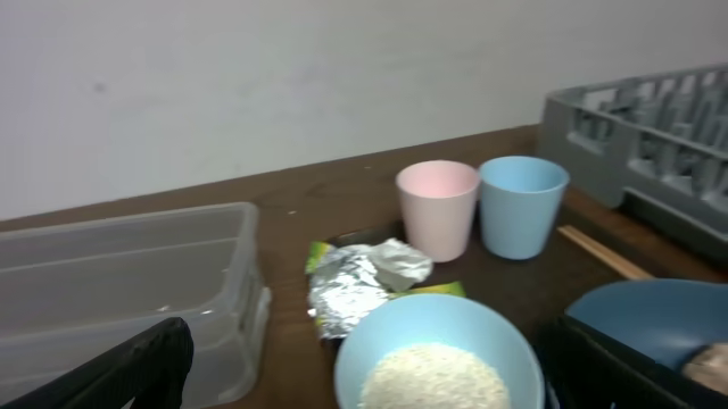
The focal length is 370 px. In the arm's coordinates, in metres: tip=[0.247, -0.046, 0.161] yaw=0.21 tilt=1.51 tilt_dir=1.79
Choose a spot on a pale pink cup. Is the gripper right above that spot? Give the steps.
Pale pink cup: at (438, 183)
Spot straight below the gripper: below the image
Offset right in the image: about 0.067 m
Offset up in the image: about 0.275 m
Image right, in the arm's axes = (cos(yaw), sin(yaw)) = (cos(0.21), sin(0.21)) = (0.978, 0.208)
Image up, in the arm's axes = (-sin(yaw), cos(yaw)) = (-0.208, 0.978)
Move = offset right * image right + offset up * image up = 0.067 * (0.978, 0.208) + 0.275 * (-0.208, 0.978) = (0.008, 0.283) m
New position = tip + move = (0.247, -0.046) + (0.008, 0.283) = (0.255, 0.237) m
Length of the move = sqrt(0.008^2 + 0.283^2) = 0.283 m
Lined up (within 0.02 m)? 0.283 >= 0.02, so no
